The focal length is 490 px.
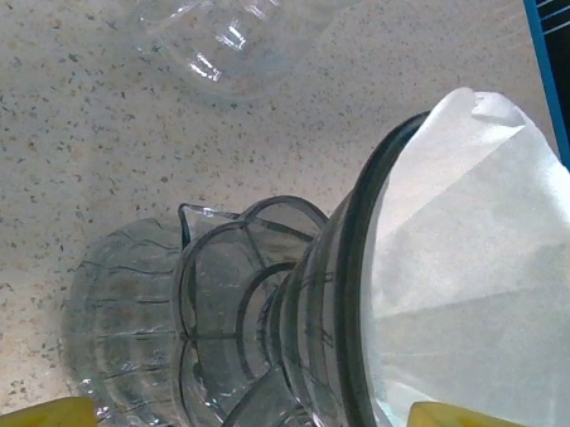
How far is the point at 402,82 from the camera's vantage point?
0.43 metres

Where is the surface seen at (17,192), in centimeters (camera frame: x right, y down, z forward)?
(-11.9, -1.0, 20.9)

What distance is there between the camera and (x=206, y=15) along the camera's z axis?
0.30 m

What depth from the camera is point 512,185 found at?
132mm

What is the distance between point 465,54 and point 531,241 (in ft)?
1.38

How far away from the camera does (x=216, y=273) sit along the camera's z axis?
159 mm

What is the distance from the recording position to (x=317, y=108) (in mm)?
351

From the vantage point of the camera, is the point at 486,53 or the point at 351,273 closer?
the point at 351,273

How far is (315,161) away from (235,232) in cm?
18.3

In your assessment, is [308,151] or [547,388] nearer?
[547,388]

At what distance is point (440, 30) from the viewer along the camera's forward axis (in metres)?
0.49

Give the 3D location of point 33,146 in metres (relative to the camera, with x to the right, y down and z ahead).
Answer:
(-0.116, -0.031, 0.218)

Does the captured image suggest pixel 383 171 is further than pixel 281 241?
No

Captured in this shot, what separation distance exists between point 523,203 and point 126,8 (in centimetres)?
22.5

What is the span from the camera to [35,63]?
0.23 metres

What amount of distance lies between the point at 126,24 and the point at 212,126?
0.232 feet

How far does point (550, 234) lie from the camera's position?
0.463ft

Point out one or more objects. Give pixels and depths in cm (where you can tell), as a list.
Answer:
- dripper [257,362]: 15.5 cm
- filter [482,296]
